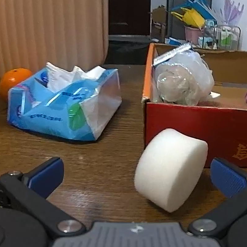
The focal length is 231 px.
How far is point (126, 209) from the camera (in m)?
0.17
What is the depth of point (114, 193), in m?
0.19
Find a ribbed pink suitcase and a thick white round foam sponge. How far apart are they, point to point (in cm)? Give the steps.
Ribbed pink suitcase: at (31, 13), depth ≈ 32.4 cm
Thick white round foam sponge: at (170, 174), depth ≈ 14.2 cm
Gap across the image ≈ 26.9 cm
Depth gap = 32.4 - 14.2 = 18.2 cm
Distance = √(gap across the image² + depth gap²) = √(26.9² + 18.2²) = 32.5 cm
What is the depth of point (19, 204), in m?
0.07
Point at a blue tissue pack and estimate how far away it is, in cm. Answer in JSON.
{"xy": [65, 106], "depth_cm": 24.9}
